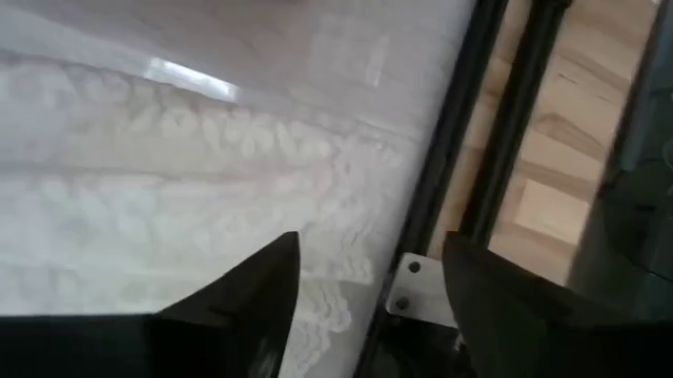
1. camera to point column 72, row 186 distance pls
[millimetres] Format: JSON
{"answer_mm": 222}
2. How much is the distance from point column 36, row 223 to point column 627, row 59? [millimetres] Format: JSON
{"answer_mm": 501}
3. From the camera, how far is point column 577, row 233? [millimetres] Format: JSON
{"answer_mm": 327}
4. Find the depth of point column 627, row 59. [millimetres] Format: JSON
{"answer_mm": 318}
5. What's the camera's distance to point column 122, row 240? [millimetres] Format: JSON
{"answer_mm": 232}
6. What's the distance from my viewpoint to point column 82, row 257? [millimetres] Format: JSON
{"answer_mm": 226}
